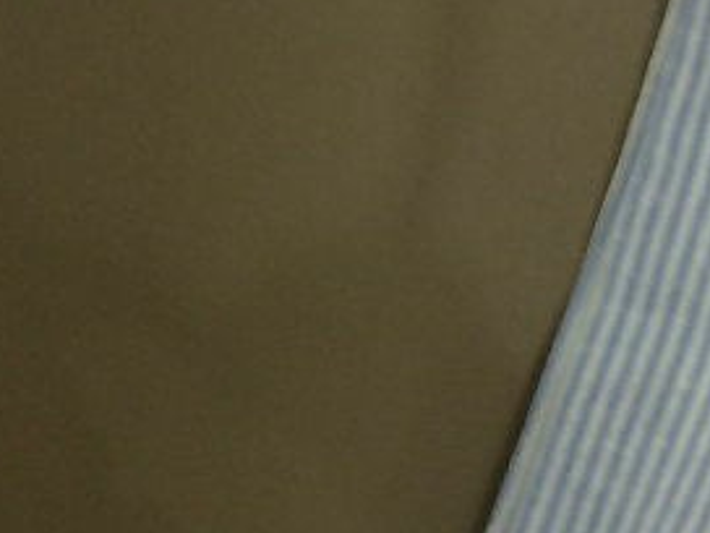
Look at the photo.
Range to pixel (87, 489)? Give it in millimetres.
=> 139
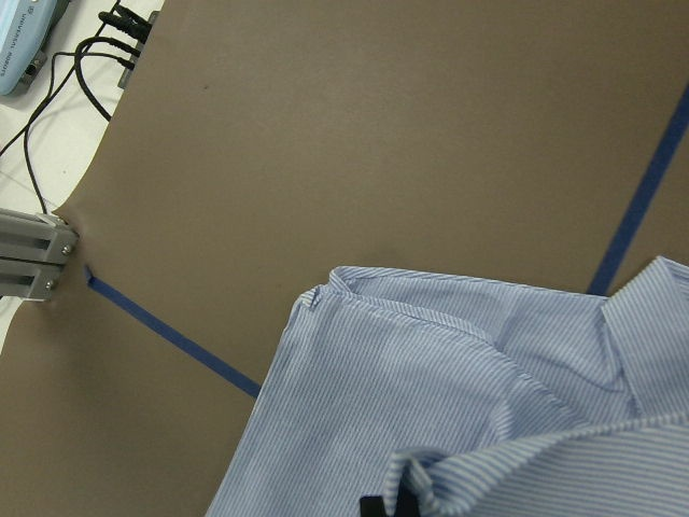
Range to pixel (145, 108)? Give it in millimetres.
=> 423
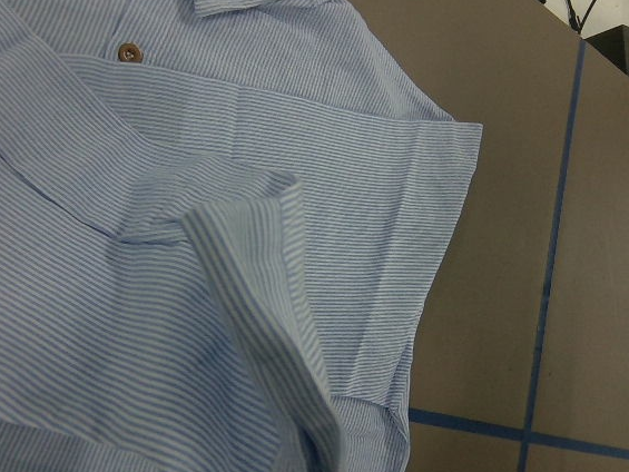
Range to pixel (282, 134)? Give it in millimetres.
=> 338
